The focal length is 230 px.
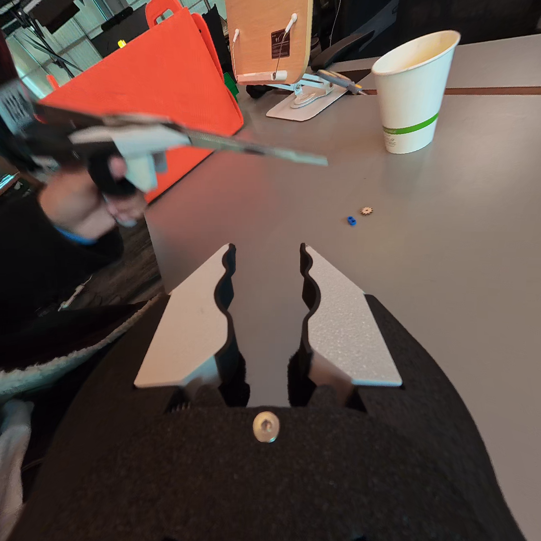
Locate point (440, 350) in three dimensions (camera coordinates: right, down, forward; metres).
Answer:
(0.139, 0.065, 0.185)

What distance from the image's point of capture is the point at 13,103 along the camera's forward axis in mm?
208

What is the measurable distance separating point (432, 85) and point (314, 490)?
0.39 meters

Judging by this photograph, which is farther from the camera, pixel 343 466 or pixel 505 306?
pixel 505 306

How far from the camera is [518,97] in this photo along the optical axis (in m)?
0.31

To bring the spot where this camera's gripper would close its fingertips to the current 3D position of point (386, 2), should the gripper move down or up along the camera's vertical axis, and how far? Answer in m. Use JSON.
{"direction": "up", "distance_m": 1.213}

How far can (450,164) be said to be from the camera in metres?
0.29

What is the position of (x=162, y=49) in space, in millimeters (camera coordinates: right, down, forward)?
(-243, -497, 510)

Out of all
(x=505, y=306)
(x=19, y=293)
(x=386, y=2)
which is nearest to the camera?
(x=505, y=306)

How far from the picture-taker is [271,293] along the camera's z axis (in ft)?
0.95

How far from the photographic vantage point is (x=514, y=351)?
0.17 metres

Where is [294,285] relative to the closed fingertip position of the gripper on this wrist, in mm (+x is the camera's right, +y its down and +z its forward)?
(31, 34, 130)

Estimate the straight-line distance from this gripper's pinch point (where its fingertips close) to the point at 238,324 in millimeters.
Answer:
159

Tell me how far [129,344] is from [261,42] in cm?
67.9

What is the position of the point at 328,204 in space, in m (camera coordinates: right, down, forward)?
(0.088, -0.101, 0.345)

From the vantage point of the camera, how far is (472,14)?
0.63 metres

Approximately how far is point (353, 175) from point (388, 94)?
10.4 cm

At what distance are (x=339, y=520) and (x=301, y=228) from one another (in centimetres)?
32.0

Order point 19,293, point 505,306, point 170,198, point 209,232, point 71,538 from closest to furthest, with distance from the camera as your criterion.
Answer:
point 71,538 < point 505,306 < point 19,293 < point 209,232 < point 170,198

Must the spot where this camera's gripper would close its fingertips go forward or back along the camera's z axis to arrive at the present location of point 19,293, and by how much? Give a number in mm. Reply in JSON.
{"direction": "forward", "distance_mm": 120}

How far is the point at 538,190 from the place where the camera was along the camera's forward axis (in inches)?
9.00

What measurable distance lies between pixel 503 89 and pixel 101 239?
613mm

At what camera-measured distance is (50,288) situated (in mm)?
288

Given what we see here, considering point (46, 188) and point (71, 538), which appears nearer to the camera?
point (71, 538)

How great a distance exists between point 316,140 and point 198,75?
1.210 feet

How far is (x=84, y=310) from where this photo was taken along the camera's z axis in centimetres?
34.6

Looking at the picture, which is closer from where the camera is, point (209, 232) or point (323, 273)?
point (323, 273)
